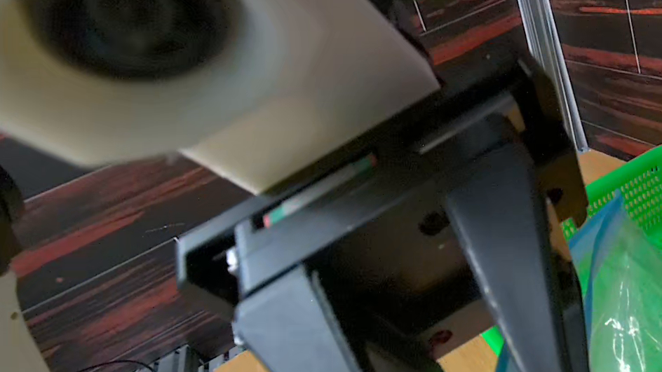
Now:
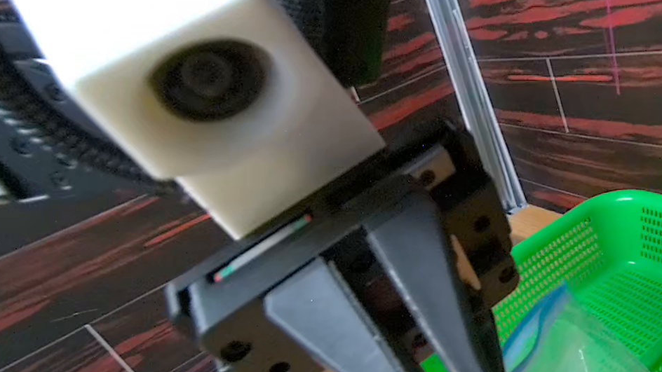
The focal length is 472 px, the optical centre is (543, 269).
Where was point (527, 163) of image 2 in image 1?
[592, 105]
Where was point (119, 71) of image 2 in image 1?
moved
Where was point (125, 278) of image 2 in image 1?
[207, 197]
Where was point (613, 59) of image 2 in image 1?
out of view
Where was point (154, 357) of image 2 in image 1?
hidden
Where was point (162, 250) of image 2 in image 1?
hidden
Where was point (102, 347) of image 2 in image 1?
hidden
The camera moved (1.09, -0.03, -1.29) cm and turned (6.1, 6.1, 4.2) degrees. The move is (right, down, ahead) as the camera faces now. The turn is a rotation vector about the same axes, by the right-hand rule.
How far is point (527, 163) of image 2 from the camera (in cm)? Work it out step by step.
In image 1: (592, 105)
Lens distortion: small, but non-square pixels can throw off triangulation
Depth by eye ≈ 88.1 cm
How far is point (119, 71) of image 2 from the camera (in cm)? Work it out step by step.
In image 1: it moved, so can't triangulate
Depth by eye ≈ 7.3 cm
